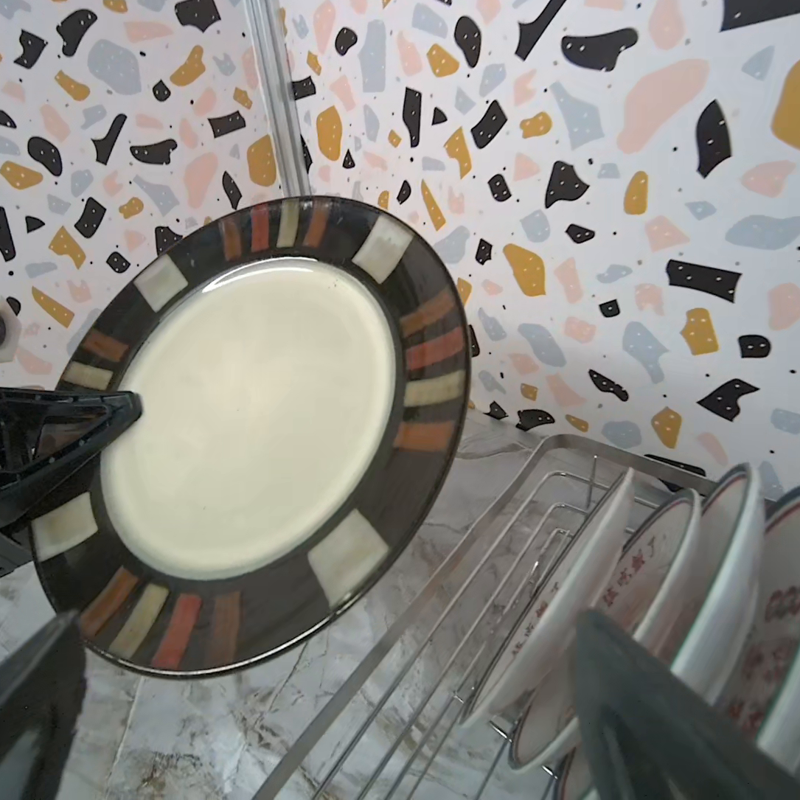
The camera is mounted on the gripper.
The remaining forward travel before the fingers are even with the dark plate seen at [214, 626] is 5.7 centimeters.
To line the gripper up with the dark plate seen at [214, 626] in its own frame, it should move 4.0 centimeters left and 7.6 centimeters down.
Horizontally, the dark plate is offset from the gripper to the left.
